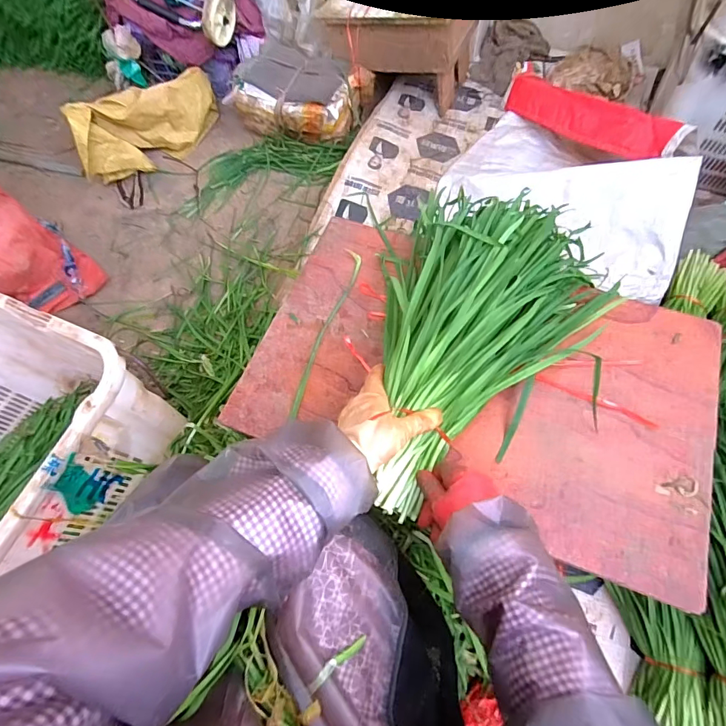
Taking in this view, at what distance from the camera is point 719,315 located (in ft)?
3.042

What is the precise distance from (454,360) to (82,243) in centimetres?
125.4

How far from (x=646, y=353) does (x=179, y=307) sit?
3.458 feet

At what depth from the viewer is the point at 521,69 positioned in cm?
141.5

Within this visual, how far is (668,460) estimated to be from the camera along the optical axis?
0.525 metres

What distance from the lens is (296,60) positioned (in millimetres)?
1299

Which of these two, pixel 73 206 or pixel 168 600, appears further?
pixel 73 206

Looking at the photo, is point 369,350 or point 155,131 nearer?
point 369,350

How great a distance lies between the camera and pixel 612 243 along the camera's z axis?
0.994m

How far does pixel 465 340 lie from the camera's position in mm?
499

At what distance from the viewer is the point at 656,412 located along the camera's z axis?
551mm

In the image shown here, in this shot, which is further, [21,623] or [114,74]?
[114,74]

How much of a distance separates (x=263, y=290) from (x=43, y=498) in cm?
69.1

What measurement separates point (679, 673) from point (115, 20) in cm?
213.3

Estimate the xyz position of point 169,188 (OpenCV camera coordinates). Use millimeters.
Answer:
(-606, -547, 1337)

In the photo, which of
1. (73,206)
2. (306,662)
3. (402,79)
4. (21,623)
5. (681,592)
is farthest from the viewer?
(402,79)

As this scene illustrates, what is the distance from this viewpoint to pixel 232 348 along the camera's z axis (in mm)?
1037

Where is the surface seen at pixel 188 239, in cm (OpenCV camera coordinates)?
(-51.8, -36.5, 126.1)

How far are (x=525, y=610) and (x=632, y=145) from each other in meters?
1.159

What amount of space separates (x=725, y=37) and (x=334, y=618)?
132.0cm

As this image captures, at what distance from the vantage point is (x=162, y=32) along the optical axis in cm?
133.2

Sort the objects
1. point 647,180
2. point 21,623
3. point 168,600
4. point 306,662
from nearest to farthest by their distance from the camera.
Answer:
1. point 21,623
2. point 168,600
3. point 306,662
4. point 647,180

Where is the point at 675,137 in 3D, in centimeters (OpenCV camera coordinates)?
(71.5, -51.5, 97.4)
